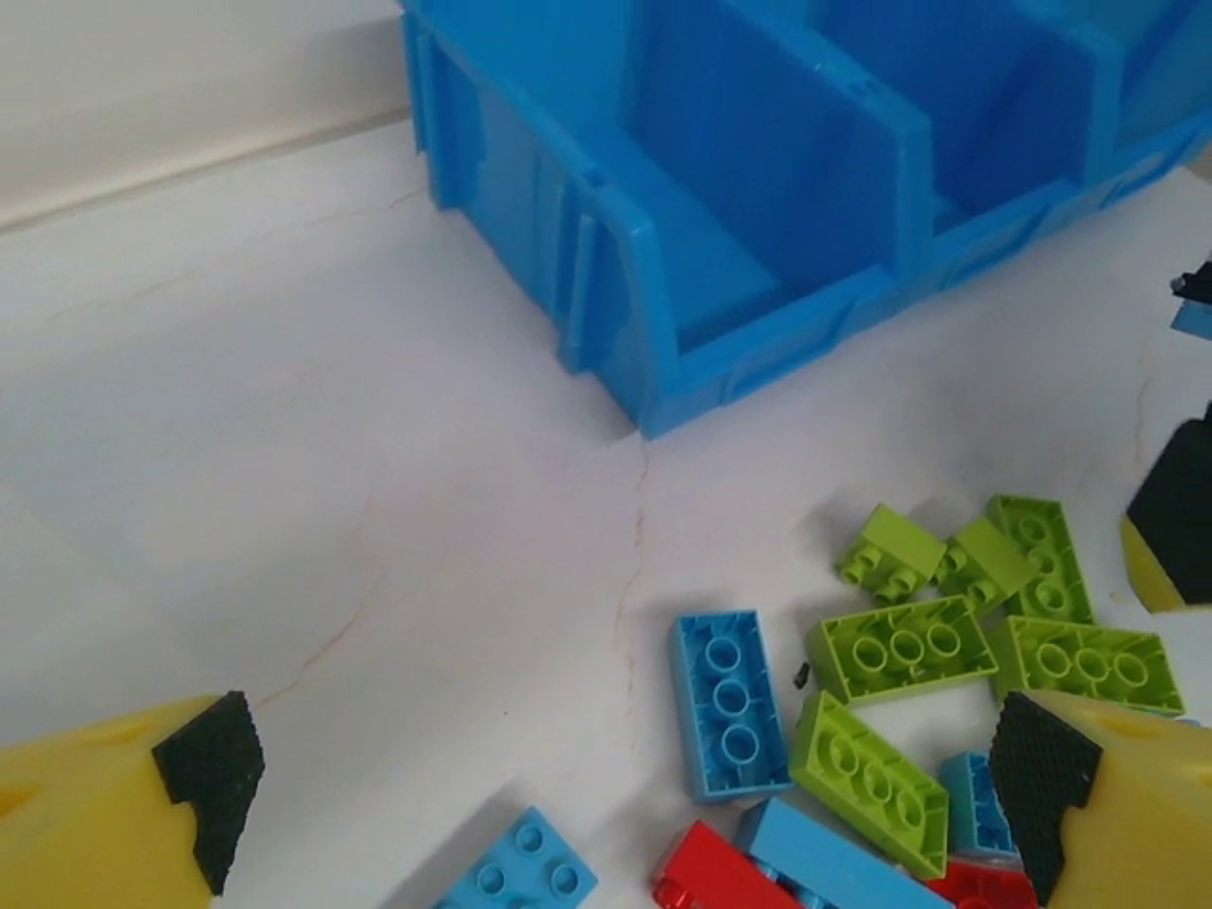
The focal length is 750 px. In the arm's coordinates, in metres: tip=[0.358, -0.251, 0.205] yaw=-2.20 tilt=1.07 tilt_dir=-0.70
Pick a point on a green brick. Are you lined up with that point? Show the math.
Green brick: pixel (843, 762)
Where the gripper would land if it went straight down: (554, 879)
Offset right in the image ≈ 0.099 m
Offset up in the image ≈ 0.035 m
Image right, in the arm's axes = (cos(yaw), sin(yaw)) = (cos(-2.20), sin(-2.20)) = (-0.589, -0.808)
Image up, in the arm's axes = (-sin(yaw), cos(yaw)) = (0.808, -0.589)
Move = offset right × image right + offset up × image up = 0.099 × (-0.589, -0.808) + 0.035 × (0.808, -0.589) = (-0.030, -0.101) m
Goal = tip + move = (0.358, -0.251) + (-0.030, -0.101) = (0.328, -0.352) m
Length of the move = √((-0.030)² + (-0.101)²) = 0.105 m
Lined up (within 0.02 m)? 0.105 ≥ 0.02, so no
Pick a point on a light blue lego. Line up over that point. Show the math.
Light blue lego: pixel (978, 822)
Where the gripper would land if it went straight down: (554, 879)
Offset right in the image ≈ 0.144 m
Offset up in the image ≈ 0.017 m
Image right, in the arm's axes = (cos(yaw), sin(yaw)) = (cos(-2.20), sin(-2.20)) = (-0.589, -0.808)
Image up, in the arm's axes = (-sin(yaw), cos(yaw)) = (0.808, -0.589)
Move = offset right × image right + offset up × image up = 0.144 × (-0.589, -0.808) + 0.017 × (0.808, -0.589) = (-0.071, -0.126) m
Goal = tip + move = (0.358, -0.251) + (-0.071, -0.126) = (0.287, -0.377) m
Length of the move = √((-0.071)² + (-0.126)²) = 0.145 m
Already lined up (within 0.02 m)? 0.145 ≥ 0.02, so no
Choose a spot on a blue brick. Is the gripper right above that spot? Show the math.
Blue brick: pixel (733, 747)
Where the gripper would land if it went straight down: (554, 879)
Offset right in the image ≈ 0.062 m
Offset up in the image ≈ 0.042 m
Image right, in the arm's axes = (cos(yaw), sin(yaw)) = (cos(-2.20), sin(-2.20)) = (-0.589, -0.808)
Image up, in the arm's axes = (-sin(yaw), cos(yaw)) = (0.808, -0.589)
Move = offset right × image right + offset up × image up = 0.062 × (-0.589, -0.808) + 0.042 × (0.808, -0.589) = (-0.003, -0.075) m
Goal = tip + move = (0.358, -0.251) + (-0.003, -0.075) = (0.355, -0.326) m
Length of the move = √((-0.003)² + (-0.075)²) = 0.075 m
Lined up (within 0.02 m)? 0.075 ≥ 0.02, so no
